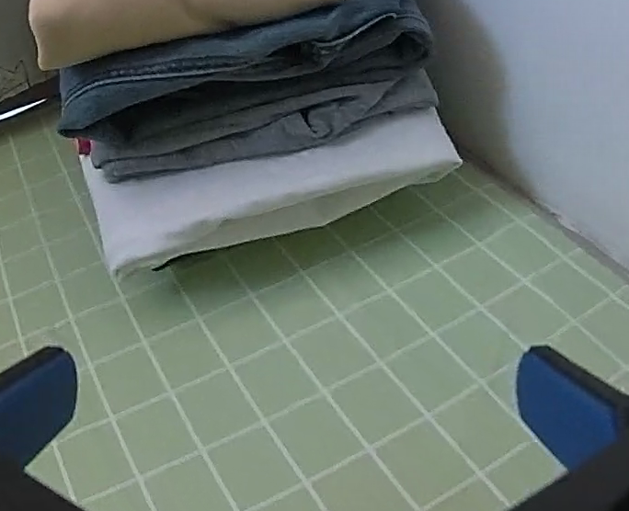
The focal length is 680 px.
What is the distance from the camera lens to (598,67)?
1.251 ft

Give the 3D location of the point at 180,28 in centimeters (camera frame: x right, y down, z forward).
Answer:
(-7.7, -12.9, 37.2)

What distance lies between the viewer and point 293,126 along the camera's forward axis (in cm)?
41.0

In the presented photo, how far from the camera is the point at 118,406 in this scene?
1.281 ft

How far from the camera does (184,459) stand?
36.1cm

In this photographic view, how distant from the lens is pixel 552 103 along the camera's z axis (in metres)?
0.426

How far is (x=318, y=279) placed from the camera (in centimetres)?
45.7

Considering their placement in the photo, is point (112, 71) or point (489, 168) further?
point (489, 168)

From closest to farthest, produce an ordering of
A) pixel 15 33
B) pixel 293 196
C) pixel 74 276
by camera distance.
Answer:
pixel 293 196, pixel 74 276, pixel 15 33

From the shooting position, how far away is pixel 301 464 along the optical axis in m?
0.355

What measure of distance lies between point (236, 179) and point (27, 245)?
0.204 m

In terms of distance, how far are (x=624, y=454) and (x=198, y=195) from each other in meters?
0.356

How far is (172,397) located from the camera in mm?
393

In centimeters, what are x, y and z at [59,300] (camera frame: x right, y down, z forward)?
(-17.9, 3.5, 45.9)

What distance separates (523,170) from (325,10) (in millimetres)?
191

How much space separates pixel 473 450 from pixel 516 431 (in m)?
0.027

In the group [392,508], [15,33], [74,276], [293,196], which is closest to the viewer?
[392,508]

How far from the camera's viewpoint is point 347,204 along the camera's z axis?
0.429m

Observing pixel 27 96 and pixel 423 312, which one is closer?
pixel 423 312

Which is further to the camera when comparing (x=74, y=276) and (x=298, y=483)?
(x=74, y=276)

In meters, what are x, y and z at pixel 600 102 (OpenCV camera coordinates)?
(0.178, -0.092, 0.392)

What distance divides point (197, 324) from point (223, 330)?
1.8 centimetres

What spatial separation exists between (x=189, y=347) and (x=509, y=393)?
0.194 m
